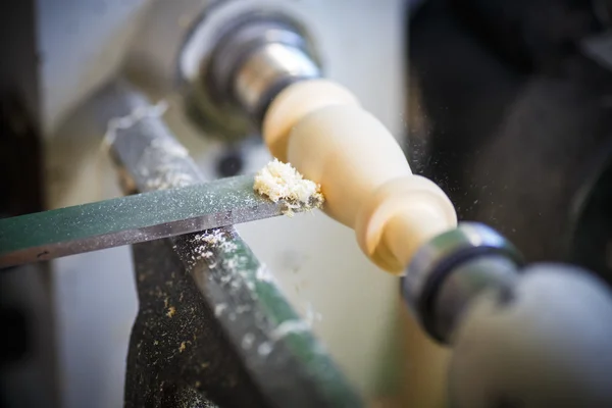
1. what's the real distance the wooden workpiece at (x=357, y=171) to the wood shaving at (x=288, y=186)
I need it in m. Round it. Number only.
0.03
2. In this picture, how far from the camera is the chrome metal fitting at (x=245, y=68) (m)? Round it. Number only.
0.53
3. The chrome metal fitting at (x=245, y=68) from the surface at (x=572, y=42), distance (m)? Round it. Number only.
0.22
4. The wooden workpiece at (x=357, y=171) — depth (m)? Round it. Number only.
0.36
